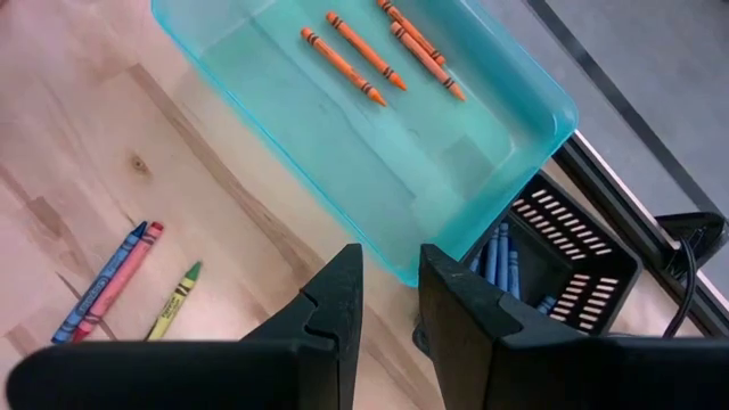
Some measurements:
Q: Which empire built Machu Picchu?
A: The Inca Empire
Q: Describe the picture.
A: A black gripper hovers over a wooden surface with loose crayons, a teal bin holding orange crayons, and a black slatted basket holding blue ones.
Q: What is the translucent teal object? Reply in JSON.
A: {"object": "plastic bin"}
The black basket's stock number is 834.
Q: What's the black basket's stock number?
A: 834
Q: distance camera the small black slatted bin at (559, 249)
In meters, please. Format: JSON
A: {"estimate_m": 0.311}
